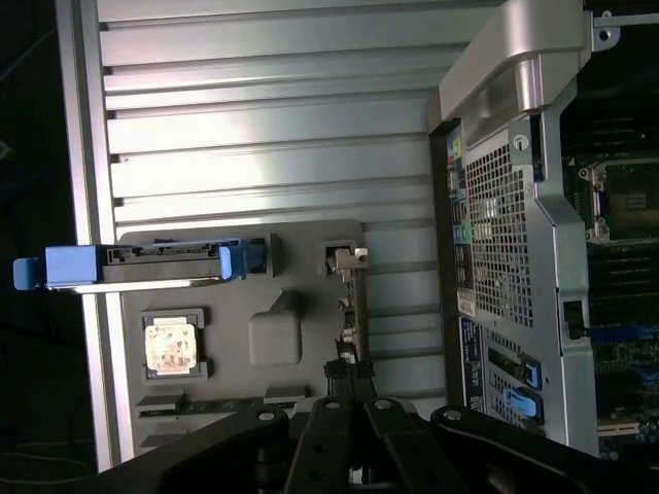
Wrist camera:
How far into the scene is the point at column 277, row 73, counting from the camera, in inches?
14.5
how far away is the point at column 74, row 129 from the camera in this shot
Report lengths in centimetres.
36.5
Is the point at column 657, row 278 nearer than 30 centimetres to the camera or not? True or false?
false
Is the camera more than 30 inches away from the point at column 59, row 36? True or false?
false
